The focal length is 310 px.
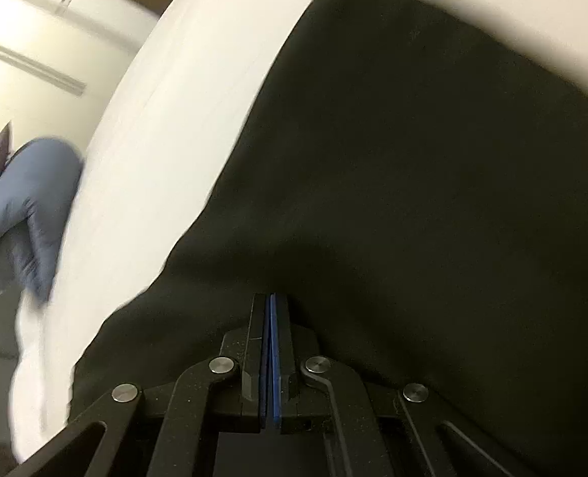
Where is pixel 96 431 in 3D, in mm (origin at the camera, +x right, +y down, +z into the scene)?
(-48, 48, 54)

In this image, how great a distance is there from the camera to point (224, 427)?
0.227 ft

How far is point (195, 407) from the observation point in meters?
0.064

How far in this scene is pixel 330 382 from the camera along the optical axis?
0.247ft

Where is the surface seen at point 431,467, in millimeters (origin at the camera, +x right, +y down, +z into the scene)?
(29, 49, 48)

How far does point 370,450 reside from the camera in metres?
0.052

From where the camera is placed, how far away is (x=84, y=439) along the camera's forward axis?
50 millimetres

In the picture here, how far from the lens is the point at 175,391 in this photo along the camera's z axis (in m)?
0.068

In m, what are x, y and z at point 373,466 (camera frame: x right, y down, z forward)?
(0.016, 0.045, 0.048)

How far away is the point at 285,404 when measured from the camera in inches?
2.78

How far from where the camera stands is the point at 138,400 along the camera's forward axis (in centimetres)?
6.5

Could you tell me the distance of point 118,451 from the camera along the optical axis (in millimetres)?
48
